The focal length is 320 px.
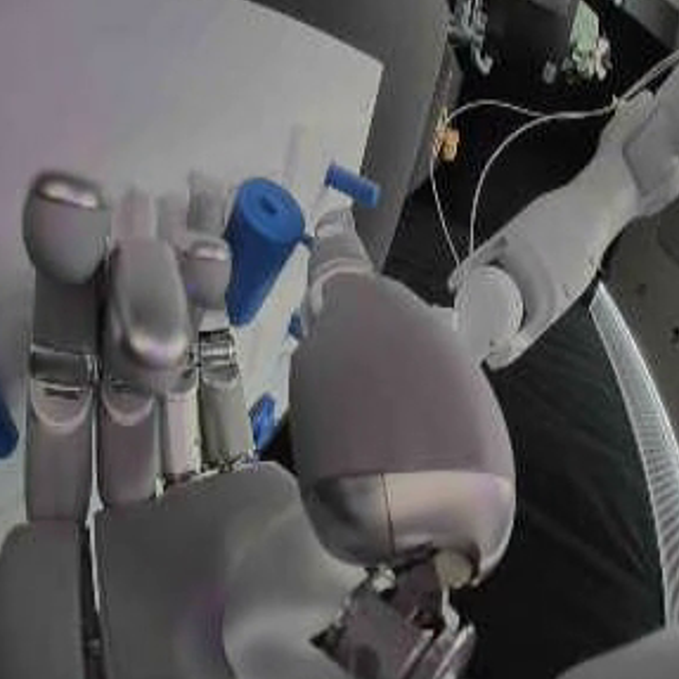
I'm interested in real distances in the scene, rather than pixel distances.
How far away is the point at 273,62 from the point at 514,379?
5.316 ft

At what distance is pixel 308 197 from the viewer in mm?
234

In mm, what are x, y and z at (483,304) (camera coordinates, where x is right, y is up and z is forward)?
(167, 28, 353)

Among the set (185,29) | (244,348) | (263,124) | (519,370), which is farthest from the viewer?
(519,370)

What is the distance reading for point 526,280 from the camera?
0.360 metres

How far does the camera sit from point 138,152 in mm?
93

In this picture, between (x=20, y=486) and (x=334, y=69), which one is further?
(x=334, y=69)

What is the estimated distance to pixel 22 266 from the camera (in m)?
0.067

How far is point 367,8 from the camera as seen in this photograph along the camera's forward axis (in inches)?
8.13

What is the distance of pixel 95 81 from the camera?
6.5 centimetres

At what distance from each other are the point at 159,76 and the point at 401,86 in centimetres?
36.2

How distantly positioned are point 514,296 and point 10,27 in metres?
0.420

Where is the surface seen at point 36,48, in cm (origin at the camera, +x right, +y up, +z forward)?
(-8.1, 6.4, 4.3)

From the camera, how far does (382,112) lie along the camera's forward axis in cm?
32.9

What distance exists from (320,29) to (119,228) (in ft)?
0.530

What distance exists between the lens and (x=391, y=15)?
25.3cm

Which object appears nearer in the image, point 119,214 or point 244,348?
point 119,214

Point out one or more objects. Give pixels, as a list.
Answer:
- short blue plastic cylinder [259, 244]
